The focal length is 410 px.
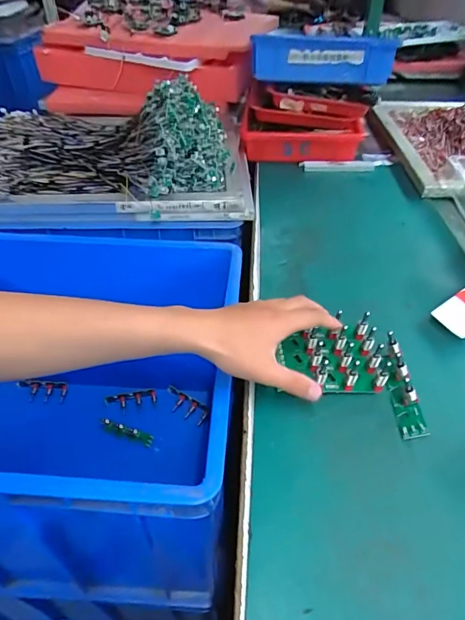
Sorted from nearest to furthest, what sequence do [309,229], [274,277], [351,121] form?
[274,277]
[309,229]
[351,121]

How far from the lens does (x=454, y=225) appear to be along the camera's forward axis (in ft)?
2.221

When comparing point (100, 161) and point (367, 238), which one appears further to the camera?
point (100, 161)

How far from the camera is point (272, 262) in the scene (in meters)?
0.607

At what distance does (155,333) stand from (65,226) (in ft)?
1.405

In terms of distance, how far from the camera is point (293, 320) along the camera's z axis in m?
0.408

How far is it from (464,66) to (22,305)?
1.619 m

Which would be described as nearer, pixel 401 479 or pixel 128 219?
pixel 401 479

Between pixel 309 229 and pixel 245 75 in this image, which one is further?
pixel 245 75

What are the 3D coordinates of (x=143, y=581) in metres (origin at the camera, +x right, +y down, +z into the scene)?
(-0.135, 0.412, 0.593)

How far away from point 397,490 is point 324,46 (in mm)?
829

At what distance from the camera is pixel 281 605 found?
28.3 centimetres

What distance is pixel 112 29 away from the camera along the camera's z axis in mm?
1002

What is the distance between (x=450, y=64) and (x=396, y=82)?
18.5cm

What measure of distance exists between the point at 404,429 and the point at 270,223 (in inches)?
16.10

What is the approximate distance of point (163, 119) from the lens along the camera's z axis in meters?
0.689

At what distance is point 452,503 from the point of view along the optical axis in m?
0.339

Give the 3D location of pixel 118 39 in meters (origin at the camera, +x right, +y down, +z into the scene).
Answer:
(-0.268, -0.634, 1.001)

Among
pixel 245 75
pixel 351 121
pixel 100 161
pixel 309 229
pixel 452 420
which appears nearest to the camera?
pixel 452 420

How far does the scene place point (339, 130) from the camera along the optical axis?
0.851 metres

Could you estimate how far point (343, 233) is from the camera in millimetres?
643

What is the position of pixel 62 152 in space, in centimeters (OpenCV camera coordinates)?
(-31.7, -29.4, 78.2)

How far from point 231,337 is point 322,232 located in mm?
346
